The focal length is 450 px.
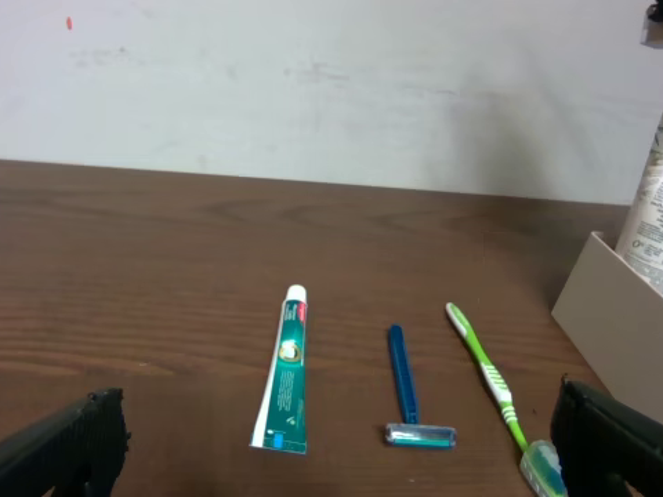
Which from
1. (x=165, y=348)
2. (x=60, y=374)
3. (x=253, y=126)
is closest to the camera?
(x=60, y=374)

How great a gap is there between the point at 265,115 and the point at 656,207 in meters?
0.421

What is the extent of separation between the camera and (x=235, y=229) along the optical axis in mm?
486

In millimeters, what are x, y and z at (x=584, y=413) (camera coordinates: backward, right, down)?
(-83, 47, 31)

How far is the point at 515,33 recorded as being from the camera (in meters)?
0.538

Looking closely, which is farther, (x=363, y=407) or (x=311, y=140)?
(x=311, y=140)

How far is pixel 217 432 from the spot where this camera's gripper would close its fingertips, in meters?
0.208

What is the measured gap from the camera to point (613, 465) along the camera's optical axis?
0.076 metres

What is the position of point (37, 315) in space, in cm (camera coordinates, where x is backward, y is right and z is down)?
(-34.0, -22.5, 5.1)

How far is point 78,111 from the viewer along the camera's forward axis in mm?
537

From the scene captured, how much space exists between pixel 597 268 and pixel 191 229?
1.260 feet

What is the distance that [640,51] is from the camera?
565 mm

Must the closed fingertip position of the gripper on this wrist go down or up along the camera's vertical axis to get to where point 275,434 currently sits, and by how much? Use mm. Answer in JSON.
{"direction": "down", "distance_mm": 80}

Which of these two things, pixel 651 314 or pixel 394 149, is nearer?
pixel 651 314

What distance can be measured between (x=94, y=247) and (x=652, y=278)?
18.71 inches

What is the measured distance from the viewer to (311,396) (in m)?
0.307

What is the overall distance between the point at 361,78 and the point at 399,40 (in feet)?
0.201

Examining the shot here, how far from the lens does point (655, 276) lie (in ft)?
1.081

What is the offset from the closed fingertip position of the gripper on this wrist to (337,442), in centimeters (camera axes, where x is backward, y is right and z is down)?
(-18.5, 0.5, 8.8)

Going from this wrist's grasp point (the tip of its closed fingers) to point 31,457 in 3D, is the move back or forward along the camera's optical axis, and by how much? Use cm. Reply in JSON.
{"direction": "back", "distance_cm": 2.9}

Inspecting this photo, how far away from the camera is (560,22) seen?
53.6 cm

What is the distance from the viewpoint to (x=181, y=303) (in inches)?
14.69

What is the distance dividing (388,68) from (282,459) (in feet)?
1.495

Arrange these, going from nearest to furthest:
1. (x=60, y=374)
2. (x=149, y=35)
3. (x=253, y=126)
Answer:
(x=60, y=374)
(x=149, y=35)
(x=253, y=126)

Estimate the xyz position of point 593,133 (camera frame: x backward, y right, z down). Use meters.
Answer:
(-0.620, 0.364, -0.161)

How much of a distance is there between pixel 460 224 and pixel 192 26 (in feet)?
1.284

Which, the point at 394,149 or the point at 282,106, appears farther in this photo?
the point at 394,149
